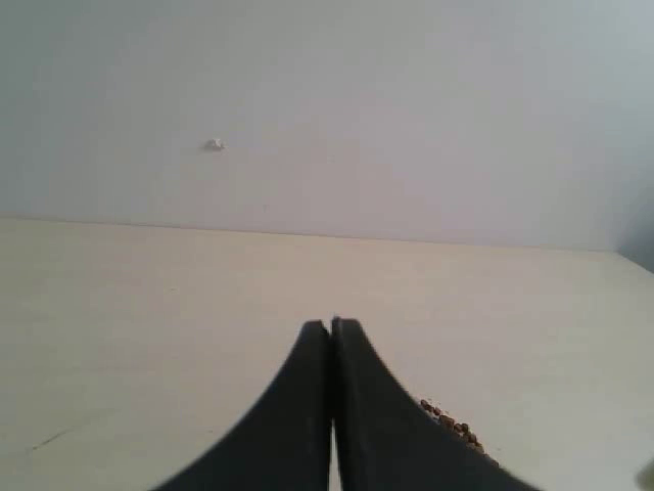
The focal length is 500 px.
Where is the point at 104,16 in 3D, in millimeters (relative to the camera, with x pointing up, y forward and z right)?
(233, 576, -250)

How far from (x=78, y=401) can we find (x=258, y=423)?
0.37 meters

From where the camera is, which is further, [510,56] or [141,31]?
[510,56]

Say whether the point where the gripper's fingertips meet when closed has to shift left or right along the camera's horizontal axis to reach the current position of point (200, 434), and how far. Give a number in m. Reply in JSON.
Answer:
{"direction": "left", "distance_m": 0.096}

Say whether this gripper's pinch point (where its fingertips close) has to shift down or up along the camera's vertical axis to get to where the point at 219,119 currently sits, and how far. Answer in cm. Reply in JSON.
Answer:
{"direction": "up", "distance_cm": 16.9}

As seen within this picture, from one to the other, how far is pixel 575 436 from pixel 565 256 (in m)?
0.56

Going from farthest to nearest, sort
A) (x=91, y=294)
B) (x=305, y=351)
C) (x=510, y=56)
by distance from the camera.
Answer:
(x=510, y=56) > (x=91, y=294) > (x=305, y=351)

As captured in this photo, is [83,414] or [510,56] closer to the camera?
[83,414]

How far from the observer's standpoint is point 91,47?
58.4 centimetres

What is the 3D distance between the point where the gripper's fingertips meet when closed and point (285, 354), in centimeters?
38.5

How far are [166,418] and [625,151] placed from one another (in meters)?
0.91

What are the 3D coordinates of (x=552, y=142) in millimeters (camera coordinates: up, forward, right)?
(137, 869, 389)

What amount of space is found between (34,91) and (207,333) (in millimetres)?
350

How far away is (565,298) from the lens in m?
0.77

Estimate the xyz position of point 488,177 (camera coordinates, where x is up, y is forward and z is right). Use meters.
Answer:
(0.077, 0.856, 0.278)

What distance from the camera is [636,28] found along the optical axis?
81.7 cm

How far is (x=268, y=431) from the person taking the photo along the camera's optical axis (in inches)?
2.87

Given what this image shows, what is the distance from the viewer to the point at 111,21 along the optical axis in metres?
0.58

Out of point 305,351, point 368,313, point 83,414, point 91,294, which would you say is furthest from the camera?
point 368,313

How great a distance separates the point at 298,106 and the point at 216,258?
235mm

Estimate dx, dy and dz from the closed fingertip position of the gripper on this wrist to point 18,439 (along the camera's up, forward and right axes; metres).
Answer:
(-0.115, 0.224, -0.209)

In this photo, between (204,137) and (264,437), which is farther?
(204,137)

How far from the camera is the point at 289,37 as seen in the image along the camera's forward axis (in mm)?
651

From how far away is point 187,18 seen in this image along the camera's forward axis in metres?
0.60

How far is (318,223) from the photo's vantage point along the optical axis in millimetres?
790

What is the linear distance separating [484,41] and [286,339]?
20.63 inches

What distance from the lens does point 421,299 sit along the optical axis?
2.206 ft
